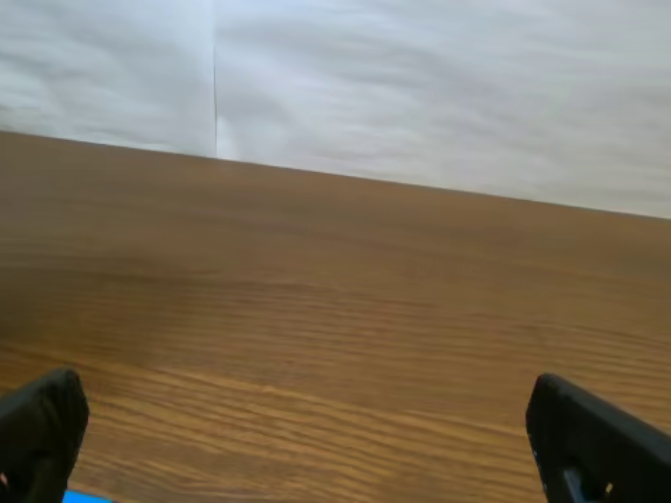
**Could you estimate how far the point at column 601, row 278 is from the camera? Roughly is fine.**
Approximately 48 cm.

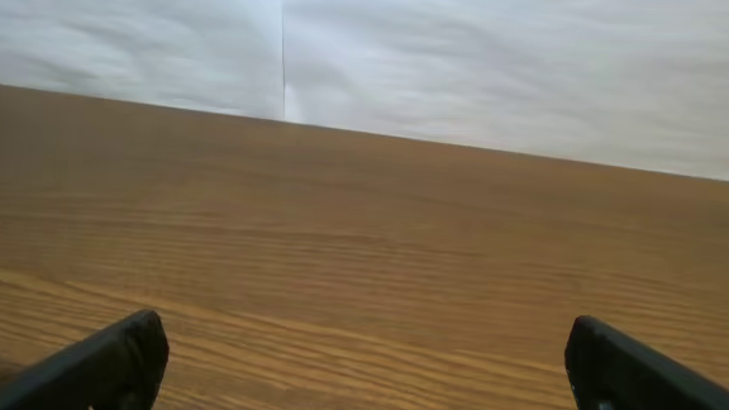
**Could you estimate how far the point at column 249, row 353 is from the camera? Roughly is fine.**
Approximately 29 cm.

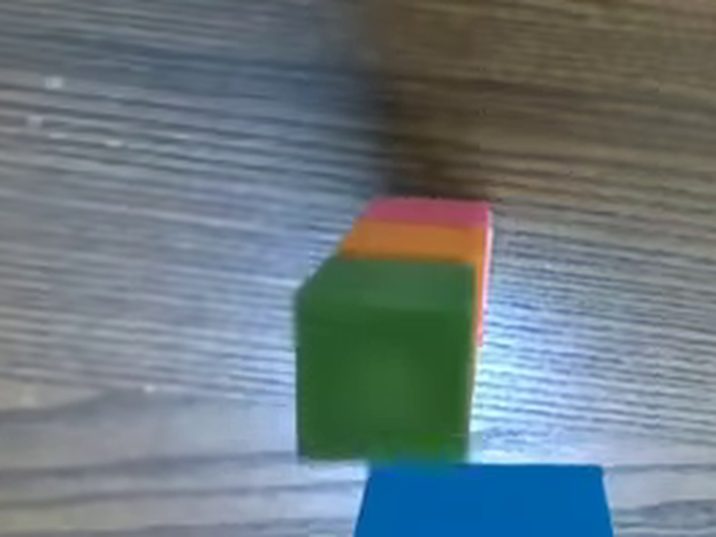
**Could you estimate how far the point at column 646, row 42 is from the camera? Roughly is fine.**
Approximately 21 cm.

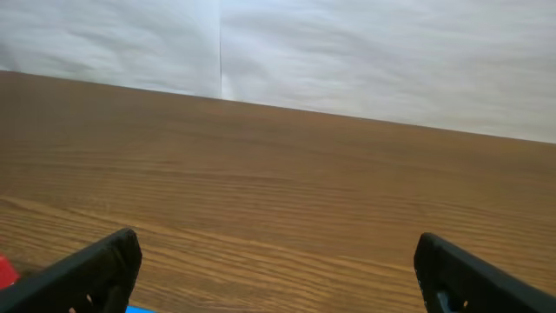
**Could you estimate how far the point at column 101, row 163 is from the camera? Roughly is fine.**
Approximately 42 cm.

